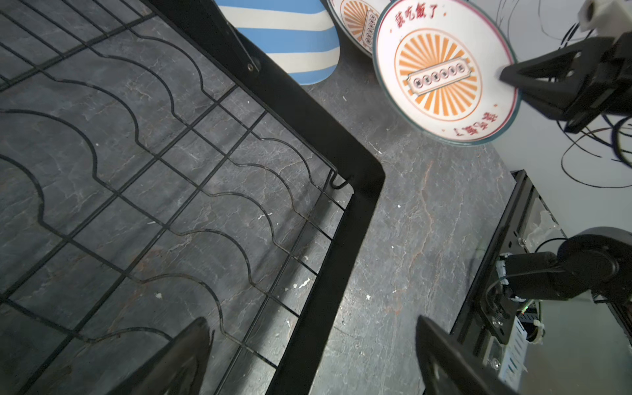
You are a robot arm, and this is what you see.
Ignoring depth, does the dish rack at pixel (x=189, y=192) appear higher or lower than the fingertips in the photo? higher
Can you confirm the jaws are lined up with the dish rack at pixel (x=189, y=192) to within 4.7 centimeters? no
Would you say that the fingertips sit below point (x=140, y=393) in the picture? no
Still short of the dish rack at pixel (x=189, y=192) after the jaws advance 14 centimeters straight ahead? no
